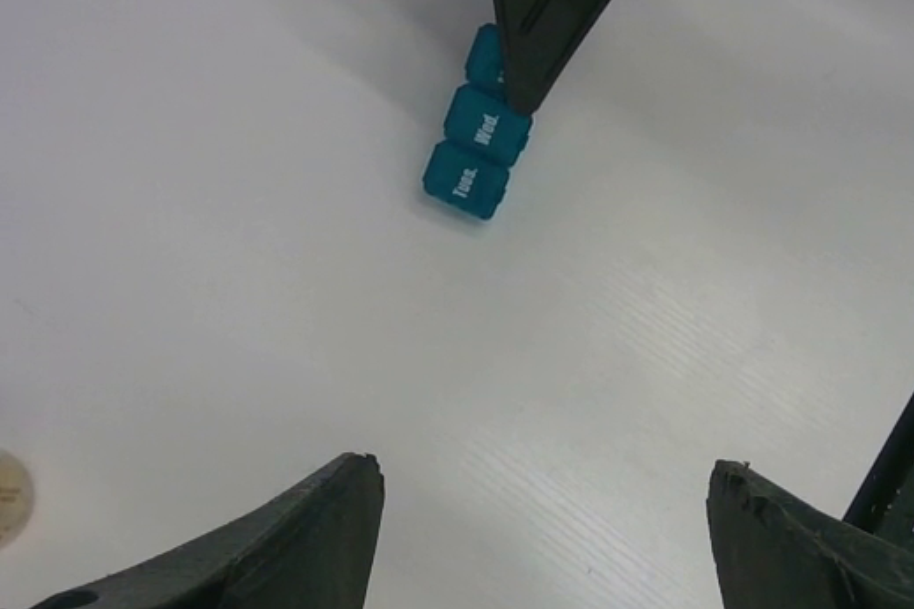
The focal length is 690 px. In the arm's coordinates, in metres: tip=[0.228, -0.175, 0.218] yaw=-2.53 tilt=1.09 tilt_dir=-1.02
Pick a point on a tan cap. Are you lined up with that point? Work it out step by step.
Tan cap: at (14, 497)
Where the gripper would land if lowered vertically: (504, 506)
Error right in the picture: about -0.219 m
Error up in the picture: about 0.002 m
Picture right, in the arm's axes = (cos(yaw), sin(yaw)) = (cos(-2.53), sin(-2.53)) = (-0.819, -0.574)
Picture up, in the arm's axes = (-sin(yaw), cos(yaw)) = (0.574, -0.819)
Move = error right * picture right + error up * picture up = -0.219 * (-0.819, -0.574) + 0.002 * (0.574, -0.819) = (0.181, 0.124) m
New position = tip + move = (0.228, -0.175) + (0.181, 0.124) = (0.409, -0.051) m
Distance to move = sqrt(0.181^2 + 0.124^2) = 0.219 m
Lined up (within 0.02 m)? 0.219 >= 0.02, so no
